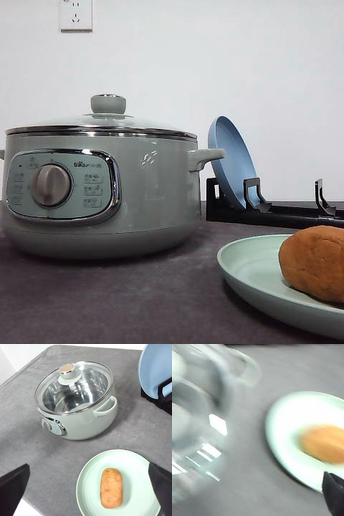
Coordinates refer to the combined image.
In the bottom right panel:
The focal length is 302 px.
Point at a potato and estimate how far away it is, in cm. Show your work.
Position in the image: (329, 445)
Edges: (322, 461), (337, 426)
Size in the image = sqrt((337 - 322)**2 + (461 - 426)**2) = 38 px
Physical size ~ 6.2 cm
Depth = focal length * physical size / size in the image = 302 * 6.2 / 38 = 49.3 cm
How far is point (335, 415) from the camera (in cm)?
57.6
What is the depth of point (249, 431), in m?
0.53
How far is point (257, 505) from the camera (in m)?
0.45
